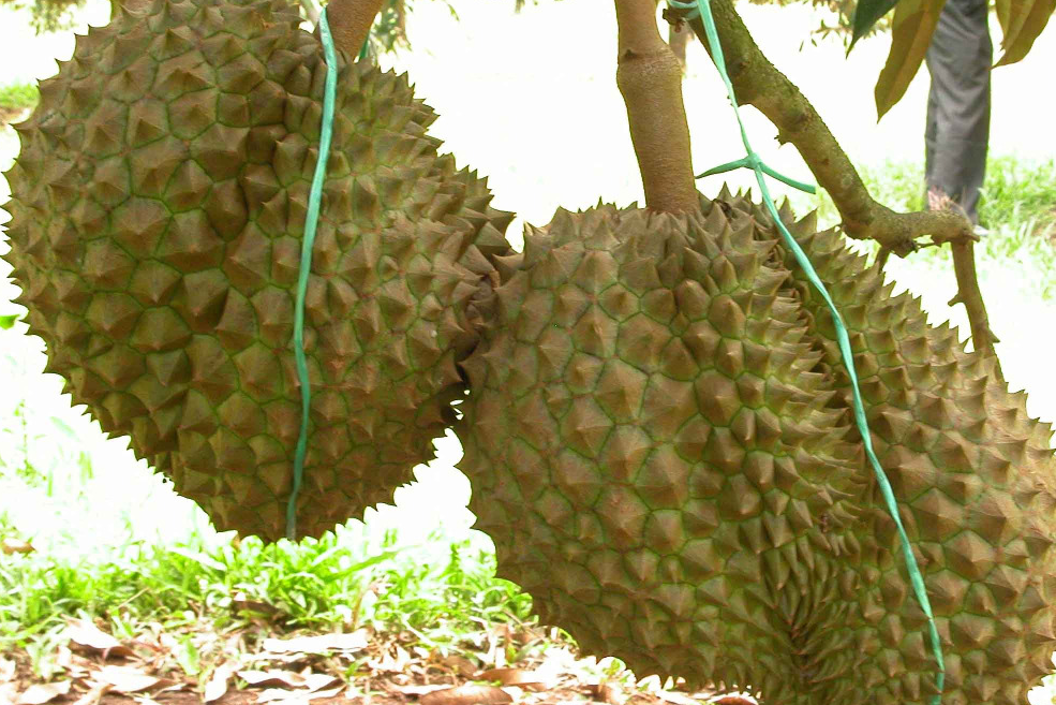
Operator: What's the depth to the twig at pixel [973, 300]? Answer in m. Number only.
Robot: 1.032
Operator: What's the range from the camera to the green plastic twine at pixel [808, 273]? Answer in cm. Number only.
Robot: 86.5
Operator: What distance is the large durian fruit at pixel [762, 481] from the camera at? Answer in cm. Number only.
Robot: 86.1
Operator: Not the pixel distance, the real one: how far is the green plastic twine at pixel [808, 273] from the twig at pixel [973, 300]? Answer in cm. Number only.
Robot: 19.5
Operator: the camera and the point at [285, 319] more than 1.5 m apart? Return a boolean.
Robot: false
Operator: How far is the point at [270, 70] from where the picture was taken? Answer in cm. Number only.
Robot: 88.5
